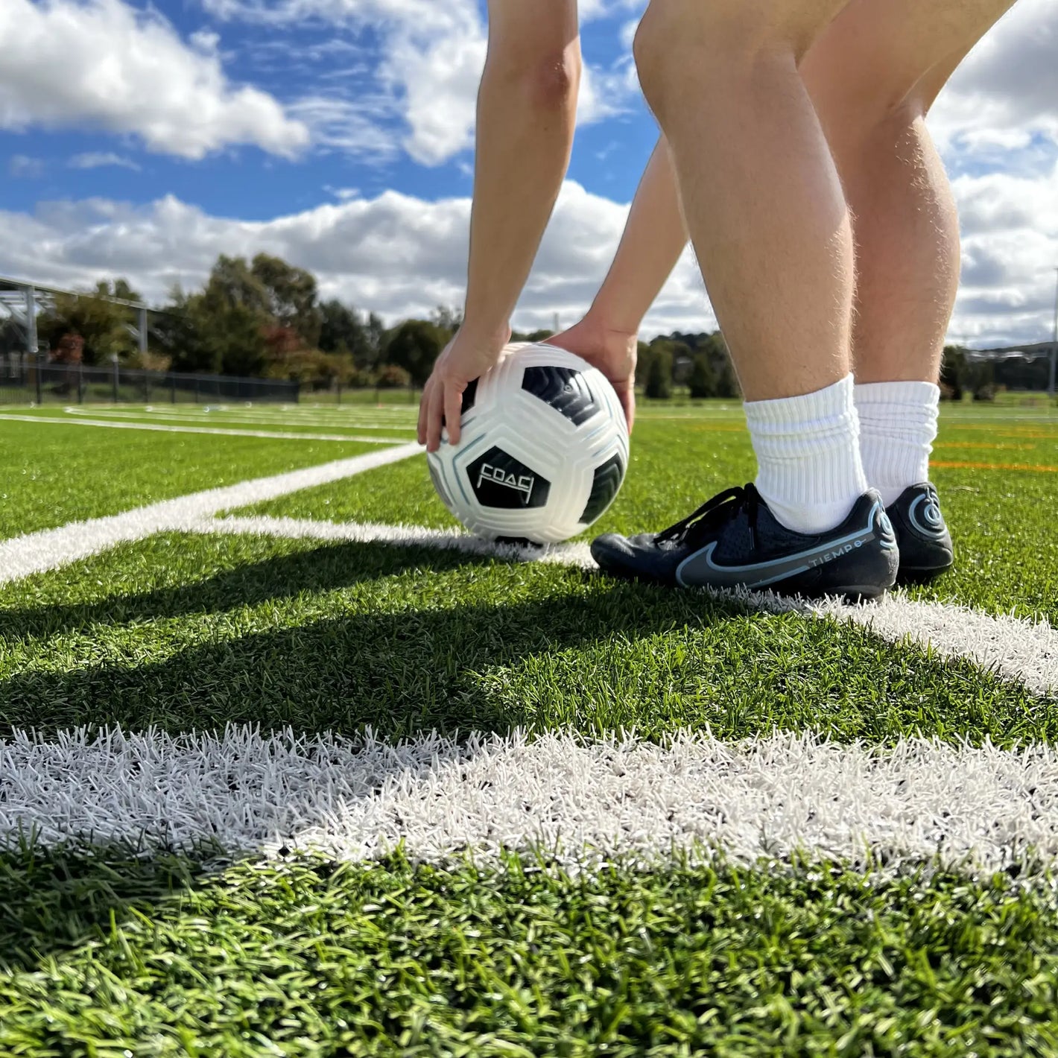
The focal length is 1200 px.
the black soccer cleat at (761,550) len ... 27.6 centimetres
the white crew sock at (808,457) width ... 8.9 centimetres
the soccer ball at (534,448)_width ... 21.9 centimetres
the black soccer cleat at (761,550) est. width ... 8.8 centimetres
